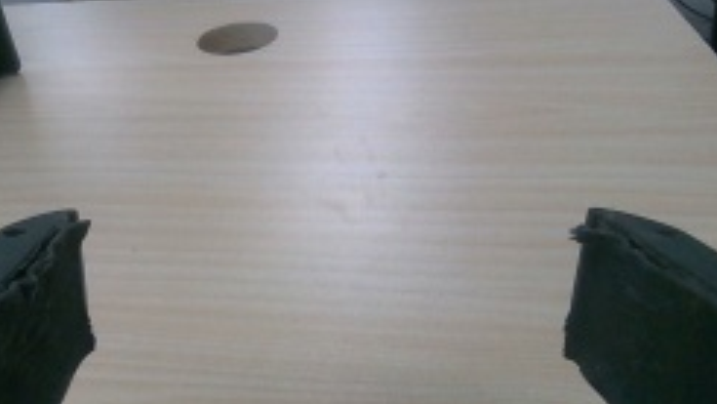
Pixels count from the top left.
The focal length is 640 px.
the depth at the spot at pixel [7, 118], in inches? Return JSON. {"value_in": 12.5}
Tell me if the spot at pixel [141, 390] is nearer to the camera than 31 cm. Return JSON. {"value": true}
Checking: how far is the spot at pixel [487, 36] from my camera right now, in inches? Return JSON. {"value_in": 14.7}
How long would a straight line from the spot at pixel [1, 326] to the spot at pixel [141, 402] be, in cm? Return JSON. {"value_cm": 12.1}
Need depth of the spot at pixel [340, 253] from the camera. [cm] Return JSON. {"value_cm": 22.7}
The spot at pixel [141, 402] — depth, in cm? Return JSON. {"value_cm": 17.7}
